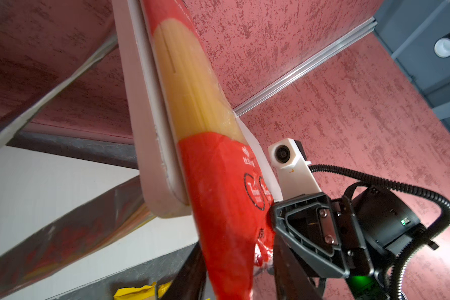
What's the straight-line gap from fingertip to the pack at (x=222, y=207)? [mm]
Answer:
Roughly 35 mm.
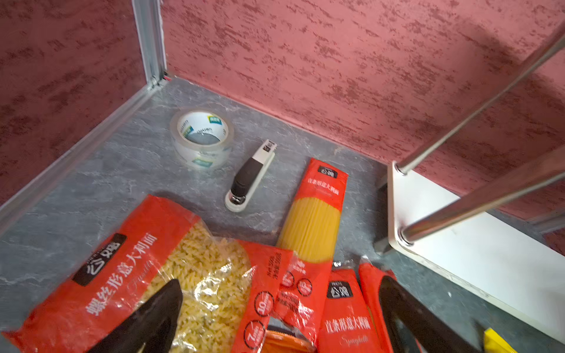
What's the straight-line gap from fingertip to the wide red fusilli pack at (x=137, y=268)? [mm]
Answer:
Roughly 184 mm.
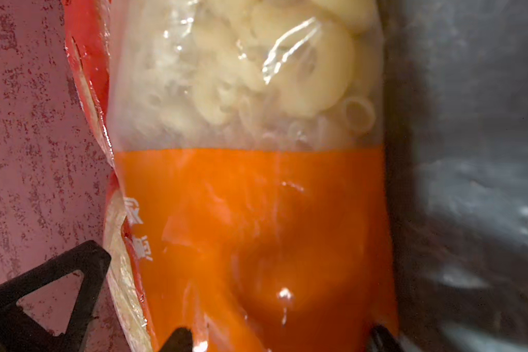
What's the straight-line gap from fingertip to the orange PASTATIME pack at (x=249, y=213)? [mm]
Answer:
Roughly 35 mm.
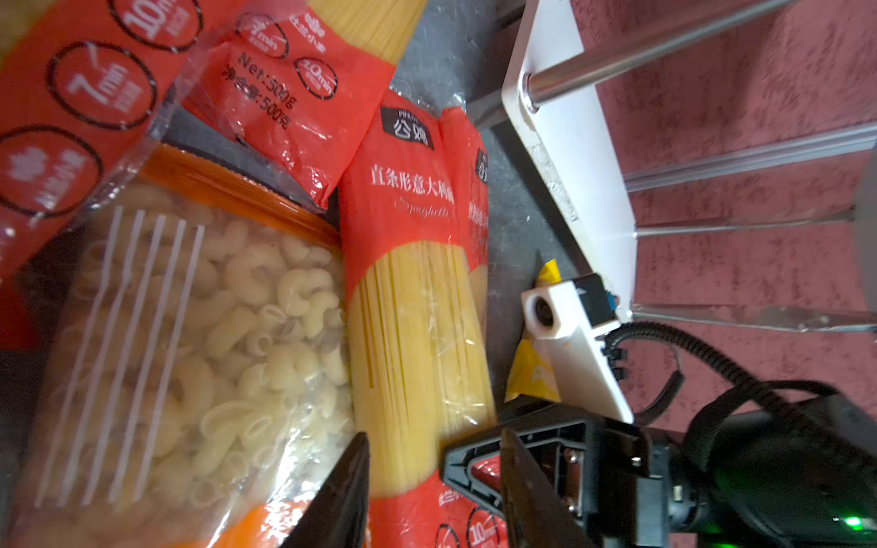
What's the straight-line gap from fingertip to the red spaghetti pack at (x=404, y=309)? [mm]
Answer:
Roughly 76 mm.
